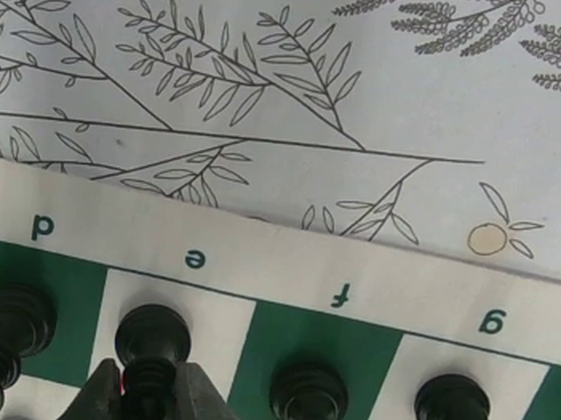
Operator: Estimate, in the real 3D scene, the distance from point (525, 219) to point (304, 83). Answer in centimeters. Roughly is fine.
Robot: around 6 centimeters
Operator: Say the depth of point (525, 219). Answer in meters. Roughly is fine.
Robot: around 0.17 meters
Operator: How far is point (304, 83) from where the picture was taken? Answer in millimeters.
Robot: around 156 millimeters
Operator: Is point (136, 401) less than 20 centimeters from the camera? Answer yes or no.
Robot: yes
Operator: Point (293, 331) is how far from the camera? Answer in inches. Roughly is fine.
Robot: around 7 inches
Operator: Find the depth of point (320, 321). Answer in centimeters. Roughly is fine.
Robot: around 17 centimeters
